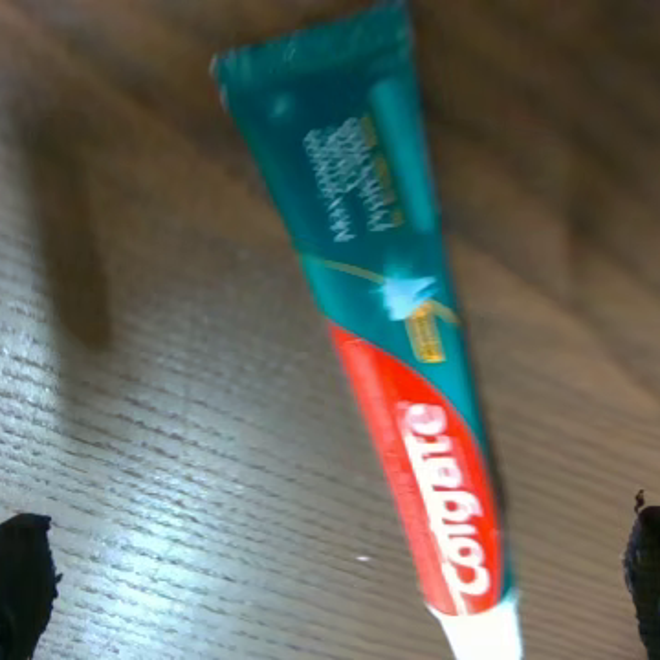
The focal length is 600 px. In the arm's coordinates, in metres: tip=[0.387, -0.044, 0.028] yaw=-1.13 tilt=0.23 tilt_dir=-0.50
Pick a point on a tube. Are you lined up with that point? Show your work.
Tube: pixel (318, 85)
Where the gripper would land: (291, 424)
Error right in the image ≈ 0.003 m
Error up in the image ≈ 0.070 m
Image right, in the arm's axes = (cos(yaw), sin(yaw)) = (cos(-1.13), sin(-1.13)) = (0.427, -0.904)
Image up, in the arm's axes = (-sin(yaw), cos(yaw)) = (0.904, 0.427)
Move = error right × image right + error up × image up = 0.003 × (0.427, -0.904) + 0.070 × (0.904, 0.427) = (0.065, 0.027) m
New position = tip + move = (0.387, -0.044) + (0.065, 0.027) = (0.452, -0.017) m
Length of the move = √(0.065² + 0.027²) = 0.070 m
Lined up (within 0.02 m)? 0.070 ≥ 0.02, so no
